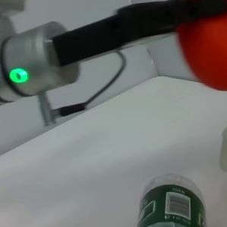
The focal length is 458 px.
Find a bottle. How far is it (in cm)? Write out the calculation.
Location: (173, 219)
Opposite edges: (139, 214), (205, 214)
Size in the image = 205 - 139 = 66 px
Real size: about 5.6 cm
Distance from the camera = focal length * real size / size in the image = 458 * 5.6 / 66 = 38.9 cm
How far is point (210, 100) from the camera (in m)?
0.73
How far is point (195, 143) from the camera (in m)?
0.61
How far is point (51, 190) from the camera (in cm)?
63.5
